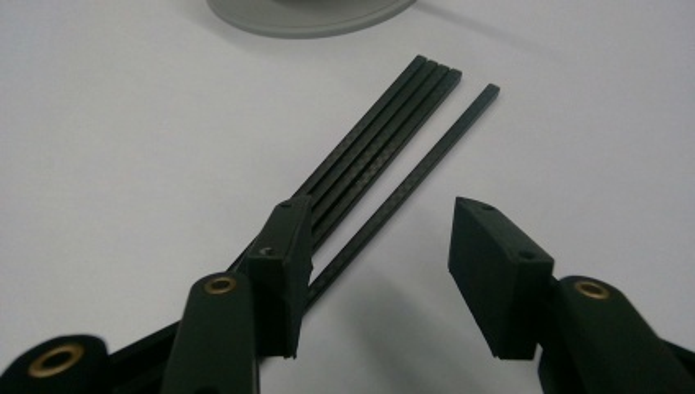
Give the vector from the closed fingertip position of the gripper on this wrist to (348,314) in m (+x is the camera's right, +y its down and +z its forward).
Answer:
(-0.008, 0.036, 0.015)

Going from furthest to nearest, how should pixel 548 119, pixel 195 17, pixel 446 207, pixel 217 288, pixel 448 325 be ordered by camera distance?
pixel 195 17
pixel 548 119
pixel 446 207
pixel 448 325
pixel 217 288

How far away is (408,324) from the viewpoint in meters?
0.12

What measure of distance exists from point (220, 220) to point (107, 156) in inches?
2.90

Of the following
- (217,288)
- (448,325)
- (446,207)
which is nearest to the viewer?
(217,288)

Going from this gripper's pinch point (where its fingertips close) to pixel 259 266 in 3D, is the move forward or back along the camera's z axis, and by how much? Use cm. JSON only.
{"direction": "back", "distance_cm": 4.4}

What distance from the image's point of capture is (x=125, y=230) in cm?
15.1

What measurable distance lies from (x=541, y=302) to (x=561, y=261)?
77 millimetres

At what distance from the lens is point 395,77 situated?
0.618 feet

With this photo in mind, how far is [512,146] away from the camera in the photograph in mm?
160

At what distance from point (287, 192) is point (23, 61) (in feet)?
0.65

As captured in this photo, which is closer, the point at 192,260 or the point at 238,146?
the point at 192,260

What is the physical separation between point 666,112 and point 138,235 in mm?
244

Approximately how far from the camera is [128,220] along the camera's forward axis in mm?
153

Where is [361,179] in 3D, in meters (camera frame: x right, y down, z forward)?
(0.006, -0.007, 0.152)

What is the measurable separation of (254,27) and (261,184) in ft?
0.37

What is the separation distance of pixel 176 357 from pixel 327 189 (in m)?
0.11

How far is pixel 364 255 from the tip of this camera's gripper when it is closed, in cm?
3.1

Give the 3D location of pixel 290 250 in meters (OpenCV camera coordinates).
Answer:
(-0.011, 0.011, 0.072)

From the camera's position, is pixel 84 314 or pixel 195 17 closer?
pixel 84 314

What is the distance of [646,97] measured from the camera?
0.17 meters

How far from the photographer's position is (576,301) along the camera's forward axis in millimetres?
61

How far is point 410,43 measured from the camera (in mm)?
202

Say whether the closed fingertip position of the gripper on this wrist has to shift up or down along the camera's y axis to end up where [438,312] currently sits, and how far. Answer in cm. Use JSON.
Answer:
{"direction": "down", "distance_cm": 3.4}

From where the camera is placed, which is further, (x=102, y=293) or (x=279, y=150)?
(x=279, y=150)

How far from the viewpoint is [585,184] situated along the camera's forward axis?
0.15m

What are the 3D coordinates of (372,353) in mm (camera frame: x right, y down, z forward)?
(9, 53, 120)
